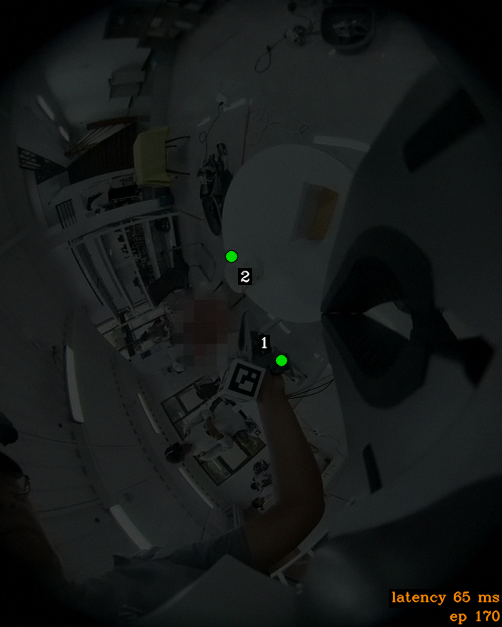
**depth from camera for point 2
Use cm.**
53.8 cm.

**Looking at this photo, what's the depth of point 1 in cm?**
Depth: 32.1 cm.

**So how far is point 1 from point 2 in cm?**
Roughly 41.3 cm in a straight line.

